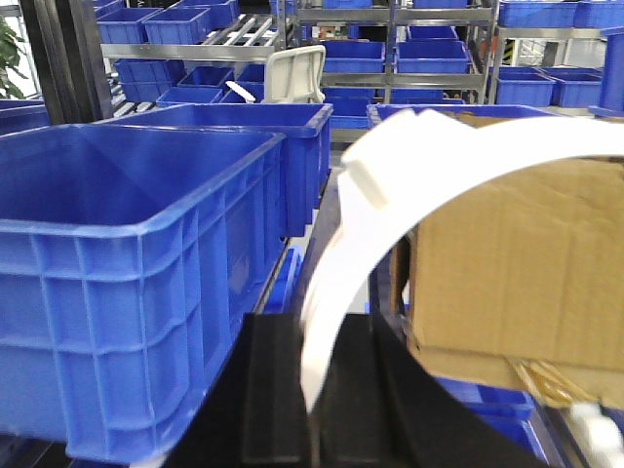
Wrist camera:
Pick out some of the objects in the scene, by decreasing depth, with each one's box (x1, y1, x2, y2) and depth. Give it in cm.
blue plastic bin: [106, 103, 332, 237]; 69.8 cm
cardboard box: [410, 160, 624, 408]; 36.0 cm
blue plastic bin: [0, 125, 283, 464]; 27.4 cm

